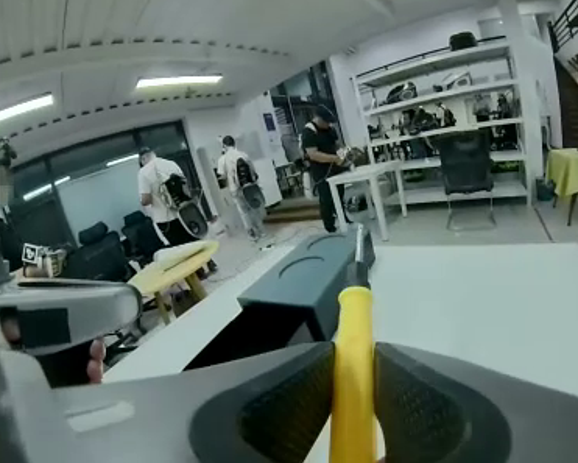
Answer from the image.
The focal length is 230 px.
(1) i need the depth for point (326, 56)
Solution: Depth: 340.0cm.
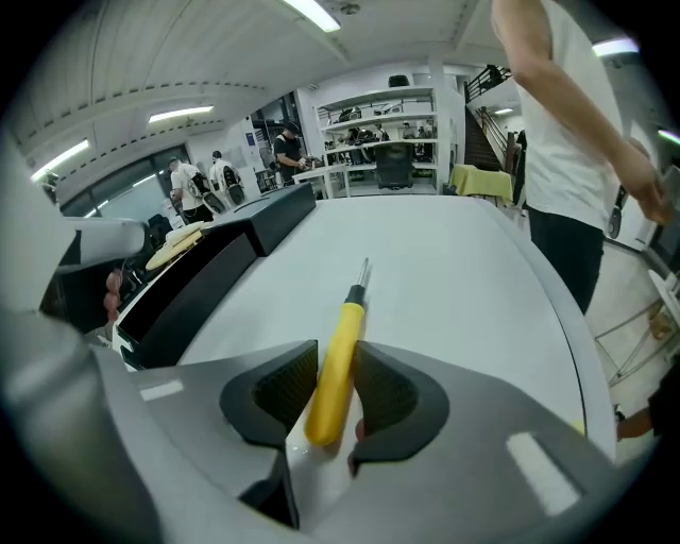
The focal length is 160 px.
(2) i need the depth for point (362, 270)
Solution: Depth: 17.3cm.
